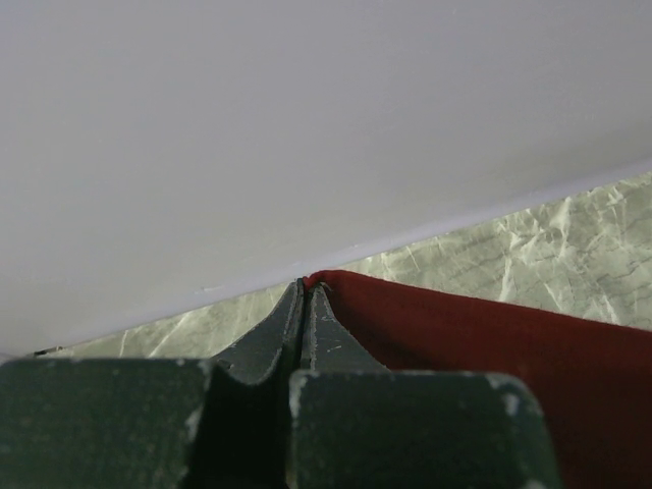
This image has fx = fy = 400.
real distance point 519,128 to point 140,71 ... 16 centimetres.
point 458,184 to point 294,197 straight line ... 9 centimetres.
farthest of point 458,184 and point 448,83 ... Point 458,184.
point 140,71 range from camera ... 14 centimetres.
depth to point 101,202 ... 21 centimetres.
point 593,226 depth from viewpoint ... 21 centimetres.
